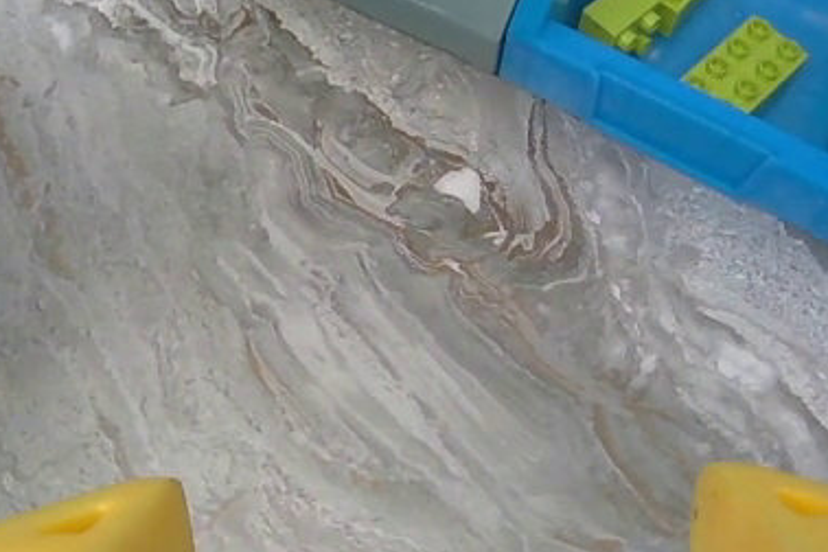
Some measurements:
Where should a highlight box go to cover the green lego @ (756,60), right or left? -> right
If this image is rotated 90 degrees clockwise, would the green lego @ (756,60) end up above or below the gripper? -> below
